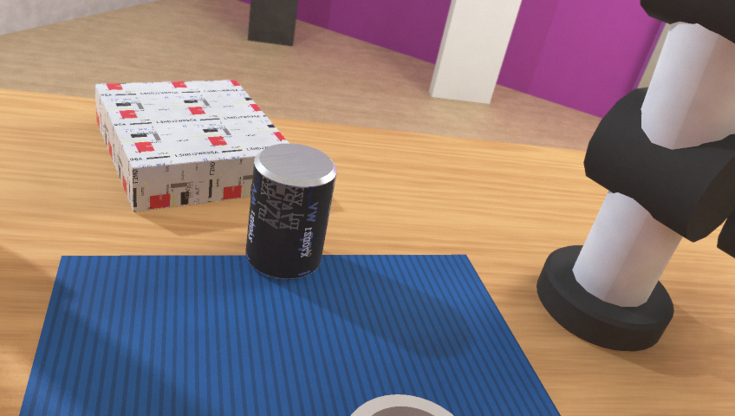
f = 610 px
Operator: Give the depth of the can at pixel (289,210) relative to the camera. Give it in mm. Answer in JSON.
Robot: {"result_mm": 528}
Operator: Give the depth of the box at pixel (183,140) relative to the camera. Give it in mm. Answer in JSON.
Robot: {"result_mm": 656}
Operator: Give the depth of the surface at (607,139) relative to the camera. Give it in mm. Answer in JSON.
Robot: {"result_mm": 531}
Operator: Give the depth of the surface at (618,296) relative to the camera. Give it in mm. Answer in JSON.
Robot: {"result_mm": 574}
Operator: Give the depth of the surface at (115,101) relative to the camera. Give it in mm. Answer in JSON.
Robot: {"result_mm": 703}
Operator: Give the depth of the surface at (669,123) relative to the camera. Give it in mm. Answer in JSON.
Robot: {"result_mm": 486}
